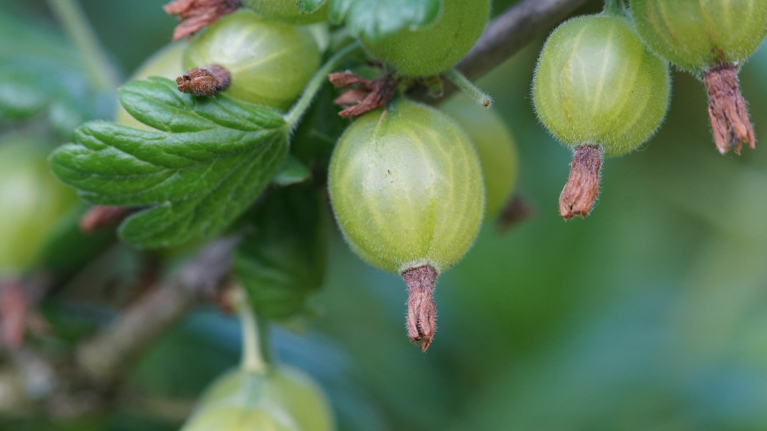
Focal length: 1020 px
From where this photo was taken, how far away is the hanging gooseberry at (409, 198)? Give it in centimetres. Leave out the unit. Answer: 9.7
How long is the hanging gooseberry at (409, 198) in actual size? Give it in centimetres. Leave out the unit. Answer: 2.4
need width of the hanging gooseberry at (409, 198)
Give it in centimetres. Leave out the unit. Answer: 1.5
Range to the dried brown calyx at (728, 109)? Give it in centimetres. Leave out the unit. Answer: 9.1
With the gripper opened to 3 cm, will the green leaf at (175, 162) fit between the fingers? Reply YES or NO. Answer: YES
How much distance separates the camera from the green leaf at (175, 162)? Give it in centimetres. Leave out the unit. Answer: 10.3
